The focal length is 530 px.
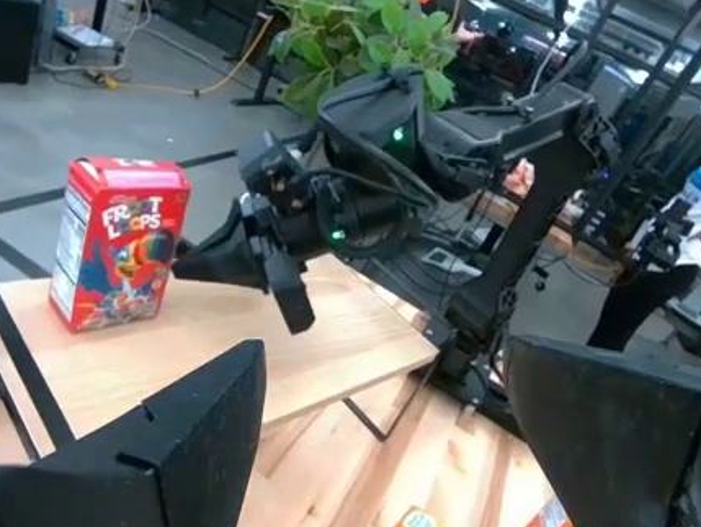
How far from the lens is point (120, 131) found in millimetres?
2951

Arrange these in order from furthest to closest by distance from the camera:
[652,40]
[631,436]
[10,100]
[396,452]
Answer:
[652,40], [10,100], [396,452], [631,436]

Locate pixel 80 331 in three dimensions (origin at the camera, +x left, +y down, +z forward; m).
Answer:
(0.203, 0.051, 0.389)

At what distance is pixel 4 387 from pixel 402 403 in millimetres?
525

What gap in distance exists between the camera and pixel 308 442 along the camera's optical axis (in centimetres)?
60.5

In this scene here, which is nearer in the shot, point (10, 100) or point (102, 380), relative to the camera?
point (102, 380)

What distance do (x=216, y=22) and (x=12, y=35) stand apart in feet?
6.278

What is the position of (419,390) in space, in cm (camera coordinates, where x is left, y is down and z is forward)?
(-10.1, 18.9, 78.9)

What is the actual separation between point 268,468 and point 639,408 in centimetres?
53.5

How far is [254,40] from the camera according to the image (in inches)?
160.32

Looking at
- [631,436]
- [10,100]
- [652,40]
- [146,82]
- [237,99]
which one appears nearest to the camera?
[631,436]

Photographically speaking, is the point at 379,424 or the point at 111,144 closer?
the point at 379,424

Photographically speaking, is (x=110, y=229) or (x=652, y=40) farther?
(x=652, y=40)

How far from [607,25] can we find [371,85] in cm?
355.2

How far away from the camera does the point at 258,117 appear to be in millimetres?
4031

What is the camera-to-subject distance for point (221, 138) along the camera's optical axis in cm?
344.3

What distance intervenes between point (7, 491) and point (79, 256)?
355 millimetres

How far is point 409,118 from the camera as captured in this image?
0.385 m

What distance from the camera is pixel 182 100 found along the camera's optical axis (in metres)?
3.777

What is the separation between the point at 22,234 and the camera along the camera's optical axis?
1.881 metres

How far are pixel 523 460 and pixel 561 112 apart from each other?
48.4cm

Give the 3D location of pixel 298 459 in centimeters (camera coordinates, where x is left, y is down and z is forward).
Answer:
(5.8, 21.5, 57.7)

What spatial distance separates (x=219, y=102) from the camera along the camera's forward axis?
159.96 inches
